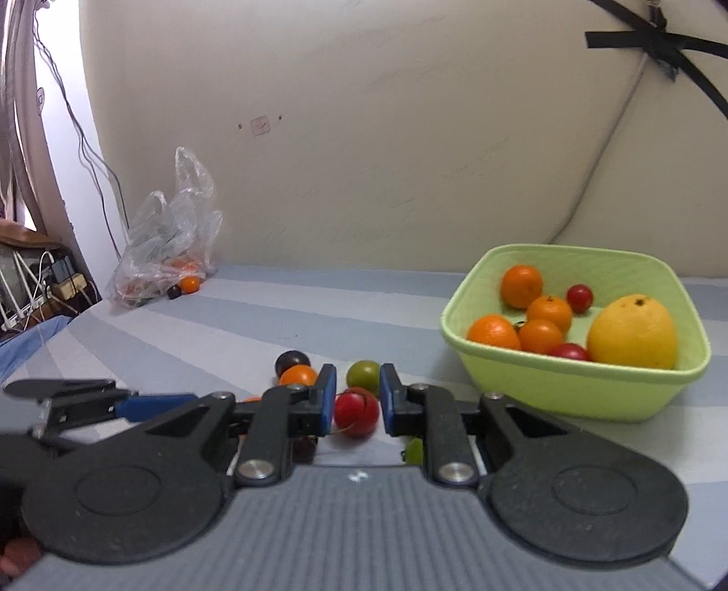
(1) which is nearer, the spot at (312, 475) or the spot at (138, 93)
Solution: Going with the spot at (312, 475).
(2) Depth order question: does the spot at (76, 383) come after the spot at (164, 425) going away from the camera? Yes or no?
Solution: Yes.
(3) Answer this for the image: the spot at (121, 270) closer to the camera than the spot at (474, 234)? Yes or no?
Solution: No.
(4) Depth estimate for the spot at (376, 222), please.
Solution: It's 40.5 cm away.
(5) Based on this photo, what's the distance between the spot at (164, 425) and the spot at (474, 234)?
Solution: Somewhere around 35.1 cm.
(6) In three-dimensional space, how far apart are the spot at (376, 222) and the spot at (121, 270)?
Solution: Just about 40.2 cm.
